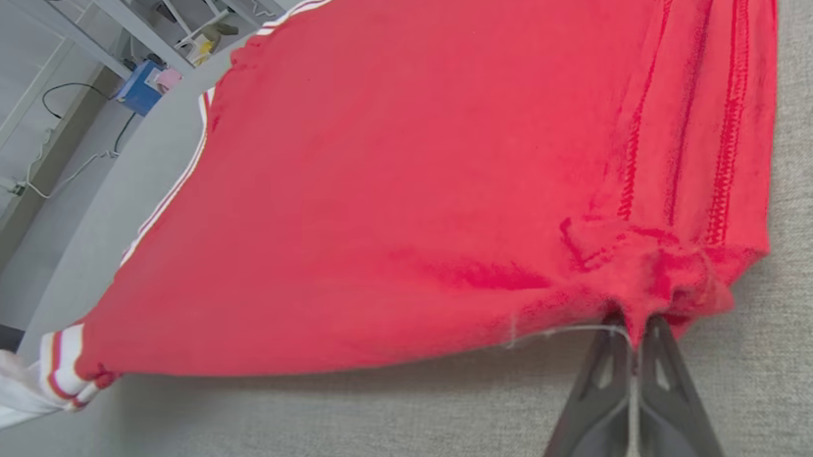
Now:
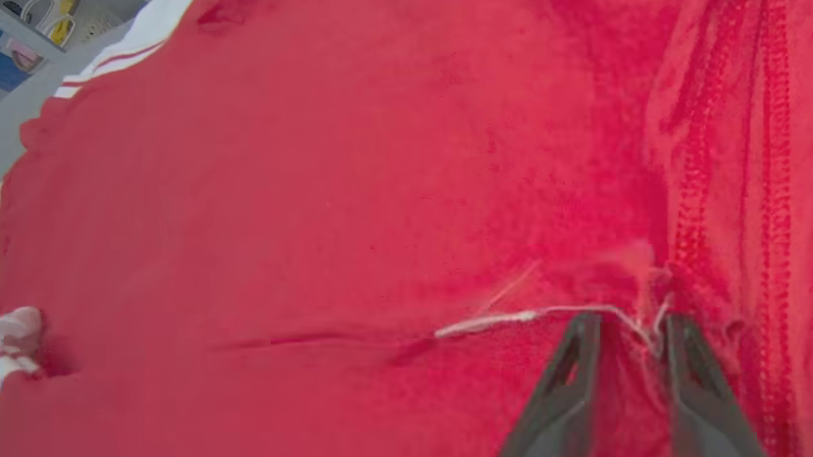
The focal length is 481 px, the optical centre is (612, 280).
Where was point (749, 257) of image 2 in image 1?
[726, 0]
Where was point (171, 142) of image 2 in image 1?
[343, 39]
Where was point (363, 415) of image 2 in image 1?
[488, 128]
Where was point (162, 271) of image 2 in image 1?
[343, 99]
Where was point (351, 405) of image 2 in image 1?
[480, 126]
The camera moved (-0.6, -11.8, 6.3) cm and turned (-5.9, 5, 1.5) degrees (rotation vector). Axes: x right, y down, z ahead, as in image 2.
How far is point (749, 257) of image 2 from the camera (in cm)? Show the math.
Match in image 1: (726, 0)
Lens distortion: small
Corrected for the turn = (726, 0) rotated by (5.9, -5, -1.5) degrees = (680, -68)
Parallax in y = -68 - 257 = -325 px
Pixels from centre = -68 - 280 = -348 px
Depth = (focal length · move down - pixels from centre · move ahead) / parallax = (481 · (-11.8) - (-348) · 6.3) / (-325) = (-5675.8 - (-2192.4)) / (-325) = -3483.4 / (-325) = 10.7 cm
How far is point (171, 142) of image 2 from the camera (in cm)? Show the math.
Match in image 1: (343, 39)
Lens distortion: too large to triangulate
Depth ≈ 20.7 cm
